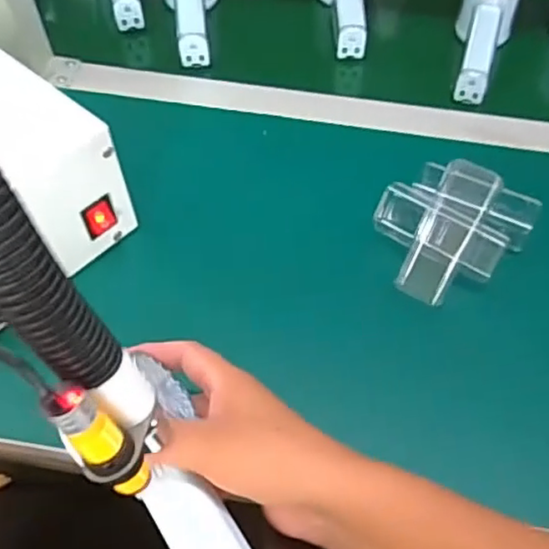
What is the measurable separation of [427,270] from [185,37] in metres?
0.344

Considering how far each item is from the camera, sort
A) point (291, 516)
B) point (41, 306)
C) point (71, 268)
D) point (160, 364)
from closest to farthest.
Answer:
1. point (41, 306)
2. point (291, 516)
3. point (160, 364)
4. point (71, 268)

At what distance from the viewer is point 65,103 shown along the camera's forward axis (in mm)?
421

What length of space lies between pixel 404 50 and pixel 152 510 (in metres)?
0.964

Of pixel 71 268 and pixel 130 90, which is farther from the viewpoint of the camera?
pixel 130 90

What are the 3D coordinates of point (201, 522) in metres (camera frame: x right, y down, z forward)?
(-0.038, 0.129, 0.305)

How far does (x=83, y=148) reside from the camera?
0.436 meters

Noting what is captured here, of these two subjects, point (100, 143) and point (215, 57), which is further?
point (215, 57)

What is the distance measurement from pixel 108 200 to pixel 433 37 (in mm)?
778

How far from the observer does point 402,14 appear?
1060 millimetres

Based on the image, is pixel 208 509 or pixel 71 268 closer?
pixel 208 509

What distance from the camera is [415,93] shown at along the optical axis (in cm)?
110.8

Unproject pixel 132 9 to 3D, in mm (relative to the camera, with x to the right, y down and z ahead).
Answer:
(-143, -266, 670)

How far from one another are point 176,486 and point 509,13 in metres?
0.571

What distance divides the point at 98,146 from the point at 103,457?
25.3cm

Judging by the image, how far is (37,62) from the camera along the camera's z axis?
24.29 inches

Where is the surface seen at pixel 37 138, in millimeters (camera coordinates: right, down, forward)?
(-154, -86, 422)

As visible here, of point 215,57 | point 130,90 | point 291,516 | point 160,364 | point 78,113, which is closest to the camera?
point 291,516

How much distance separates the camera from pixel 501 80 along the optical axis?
1.515m

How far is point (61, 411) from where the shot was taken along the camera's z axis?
0.228 m

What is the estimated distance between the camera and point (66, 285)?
8.90 inches

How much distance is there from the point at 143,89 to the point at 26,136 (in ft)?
0.851

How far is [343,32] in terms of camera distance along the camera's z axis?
0.637 m
